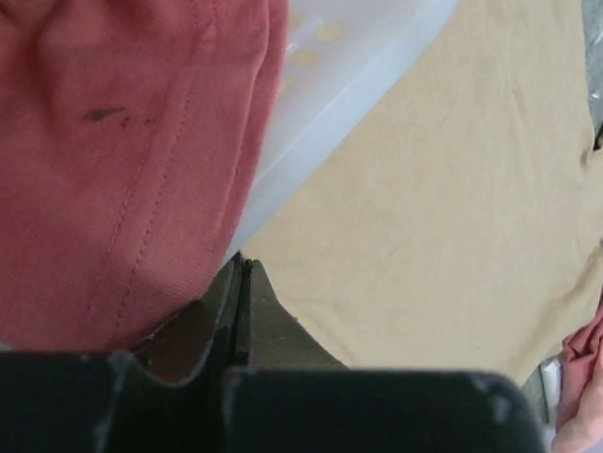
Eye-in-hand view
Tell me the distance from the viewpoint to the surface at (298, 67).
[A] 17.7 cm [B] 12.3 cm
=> B
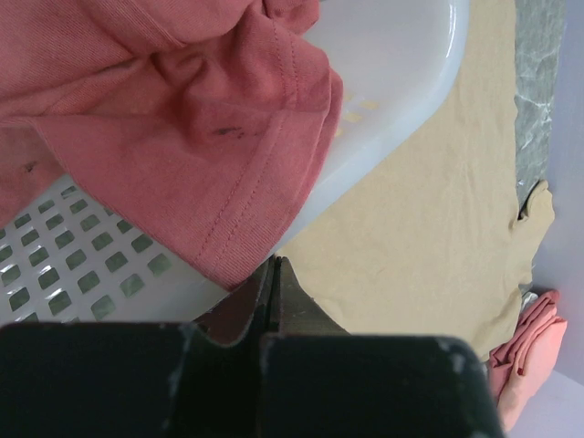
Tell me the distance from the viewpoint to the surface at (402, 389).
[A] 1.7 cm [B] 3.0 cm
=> B
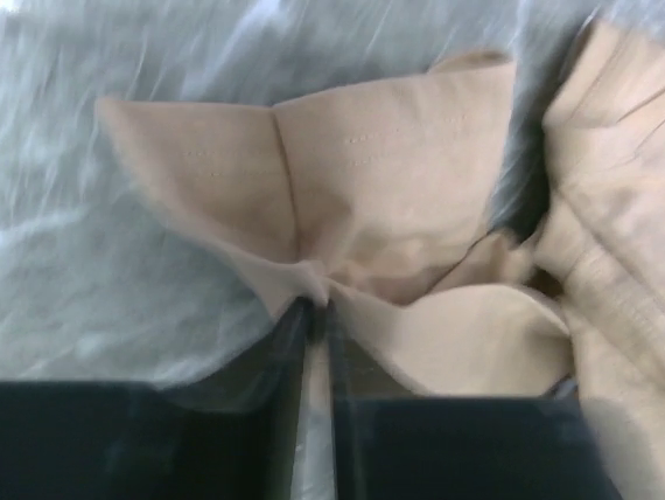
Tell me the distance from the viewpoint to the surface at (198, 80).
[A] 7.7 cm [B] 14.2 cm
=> B
